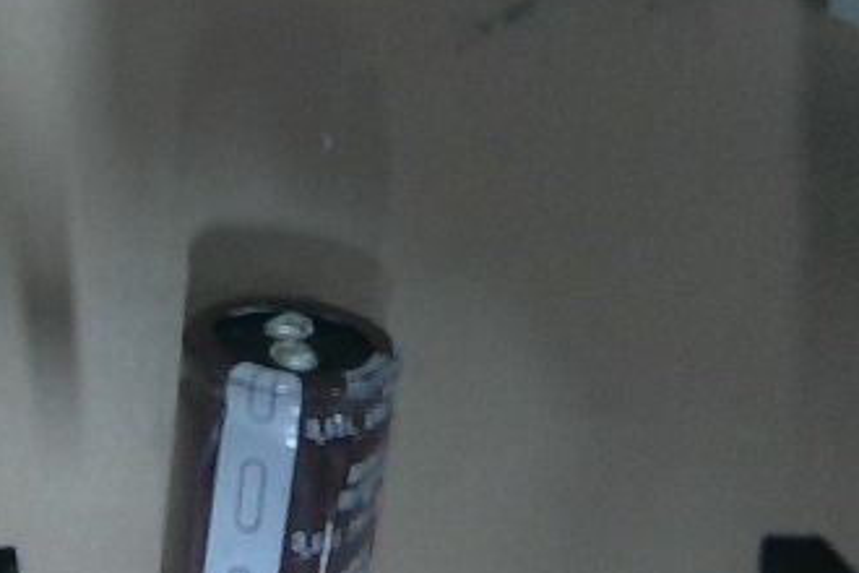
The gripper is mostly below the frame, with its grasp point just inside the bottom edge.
Input: how far away is the capacitor located at (287,381) from the camera in this shot
(in cm) Number only.
Output: 15
Input: Before grasping the capacitor located at (287,381), should you move the gripper right?
Output: no
Input: Based on the hand-eye camera, up or down to aim at the capacitor located at (287,381)?
Output: up
